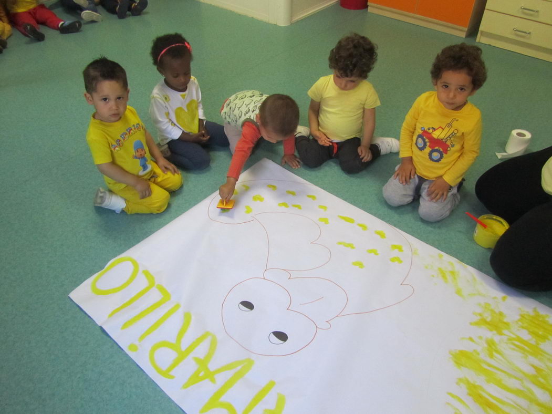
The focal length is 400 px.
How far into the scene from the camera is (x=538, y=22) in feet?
7.12

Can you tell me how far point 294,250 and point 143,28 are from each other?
2073 mm

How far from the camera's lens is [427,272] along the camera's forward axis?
115 cm

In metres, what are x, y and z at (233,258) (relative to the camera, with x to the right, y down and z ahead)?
(-0.12, 0.15, 1.16)

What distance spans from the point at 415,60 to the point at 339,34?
1.81 feet

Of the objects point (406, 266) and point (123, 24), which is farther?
point (123, 24)

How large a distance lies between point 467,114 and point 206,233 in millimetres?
862

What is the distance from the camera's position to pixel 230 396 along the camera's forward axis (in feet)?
2.93

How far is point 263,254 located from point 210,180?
425mm

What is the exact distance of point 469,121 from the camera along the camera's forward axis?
1.19 meters

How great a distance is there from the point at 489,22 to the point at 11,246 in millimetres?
2622

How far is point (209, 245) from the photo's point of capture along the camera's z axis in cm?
119

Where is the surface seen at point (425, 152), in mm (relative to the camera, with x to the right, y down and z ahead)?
(486, -177, 1308)

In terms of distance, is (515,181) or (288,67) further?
(288,67)

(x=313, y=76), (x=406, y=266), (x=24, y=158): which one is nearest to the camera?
(x=406, y=266)

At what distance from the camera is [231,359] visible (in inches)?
37.6

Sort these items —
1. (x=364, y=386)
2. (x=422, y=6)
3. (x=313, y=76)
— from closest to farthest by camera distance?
(x=364, y=386)
(x=313, y=76)
(x=422, y=6)

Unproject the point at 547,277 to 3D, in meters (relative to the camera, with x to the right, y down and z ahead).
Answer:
(0.71, 0.18, 1.05)

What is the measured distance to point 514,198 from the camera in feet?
4.04

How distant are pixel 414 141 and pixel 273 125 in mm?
488

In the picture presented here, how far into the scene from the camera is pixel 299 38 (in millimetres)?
2492

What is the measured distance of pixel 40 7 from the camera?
8.40 feet

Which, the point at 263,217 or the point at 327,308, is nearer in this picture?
the point at 327,308
